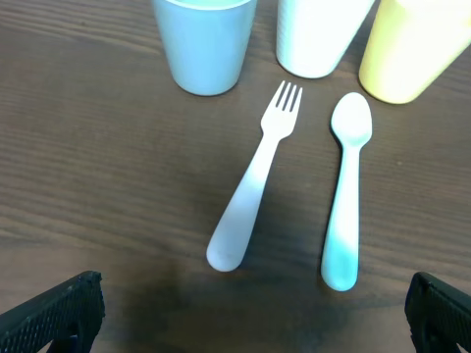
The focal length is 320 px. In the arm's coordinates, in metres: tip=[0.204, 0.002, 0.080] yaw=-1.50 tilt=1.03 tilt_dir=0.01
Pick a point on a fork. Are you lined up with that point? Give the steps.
Fork: pixel (227, 246)
Where the gripper would land if lowered vertically: (229, 331)
Error right in the picture: about -0.004 m
Error up in the picture: about 0.046 m
Picture right, in the arm's axes = (cos(yaw), sin(yaw)) = (cos(-1.50), sin(-1.50)) = (0.071, -0.997)
Picture up, in the arm's axes = (-sin(yaw), cos(yaw)) = (0.997, 0.071)
Move = error right * picture right + error up * picture up = -0.004 * (0.071, -0.997) + 0.046 * (0.997, 0.071) = (0.046, 0.007) m
Goal = tip + move = (0.204, 0.002) + (0.046, 0.007) = (0.250, 0.009) m
Distance to move = sqrt(0.046^2 + 0.007^2) = 0.047 m
Lined up (within 0.02 m)? 0.047 >= 0.02, so no
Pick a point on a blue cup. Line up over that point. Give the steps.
Blue cup: pixel (203, 29)
Where the gripper would land if lowered vertically: (229, 331)
Error right in the picture: about -0.028 m
Error up in the picture: about 0.162 m
Picture right, in the arm's axes = (cos(yaw), sin(yaw)) = (cos(-1.50), sin(-1.50)) = (0.071, -0.997)
Picture up, in the arm's axes = (-sin(yaw), cos(yaw)) = (0.997, 0.071)
Move = error right * picture right + error up * picture up = -0.028 * (0.071, -0.997) + 0.162 * (0.997, 0.071) = (0.160, 0.039) m
Goal = tip + move = (0.204, 0.002) + (0.160, 0.039) = (0.364, 0.041) m
Distance to move = sqrt(0.160^2 + 0.039^2) = 0.165 m
Lined up before the move (within 0.02 m)? 0.165 >= 0.02, so no
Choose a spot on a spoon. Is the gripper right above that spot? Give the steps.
Spoon: pixel (351, 122)
Where the gripper would land if lowered vertically: (229, 331)
Error right in the picture: about 0.090 m
Error up in the picture: about 0.152 m
Picture right, in the arm's axes = (cos(yaw), sin(yaw)) = (cos(-1.50), sin(-1.50)) = (0.071, -0.997)
Picture up, in the arm's axes = (-sin(yaw), cos(yaw)) = (0.997, 0.071)
Move = error right * picture right + error up * picture up = 0.090 * (0.071, -0.997) + 0.152 * (0.997, 0.071) = (0.158, -0.079) m
Goal = tip + move = (0.204, 0.002) + (0.158, -0.079) = (0.362, -0.077) m
Distance to move = sqrt(0.158^2 + (-0.079)^2) = 0.177 m
Lined up (within 0.02 m)? 0.177 >= 0.02, so no
